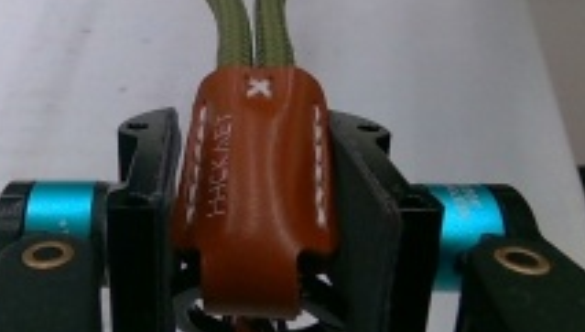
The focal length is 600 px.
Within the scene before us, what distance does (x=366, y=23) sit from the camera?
31.1 cm

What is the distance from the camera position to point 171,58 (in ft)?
0.946

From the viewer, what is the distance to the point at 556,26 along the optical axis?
46.09 inches

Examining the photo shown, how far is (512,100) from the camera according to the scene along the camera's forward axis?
0.959 ft

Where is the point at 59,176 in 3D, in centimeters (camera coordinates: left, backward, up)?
(10.2, -24.9, -0.5)

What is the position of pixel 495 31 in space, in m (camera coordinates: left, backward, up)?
(-0.099, -0.314, 0.068)

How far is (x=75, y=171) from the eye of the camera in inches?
9.92

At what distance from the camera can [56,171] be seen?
0.251 meters

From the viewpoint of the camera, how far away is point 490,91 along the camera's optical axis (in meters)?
0.294

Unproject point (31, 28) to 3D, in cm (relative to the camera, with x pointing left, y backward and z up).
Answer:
(13.6, -29.2, 7.2)

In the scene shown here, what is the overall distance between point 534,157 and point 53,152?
210 mm

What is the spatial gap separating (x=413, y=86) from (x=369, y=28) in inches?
1.59

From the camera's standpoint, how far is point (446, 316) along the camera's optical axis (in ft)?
0.765

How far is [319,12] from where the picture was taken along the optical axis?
31.3cm
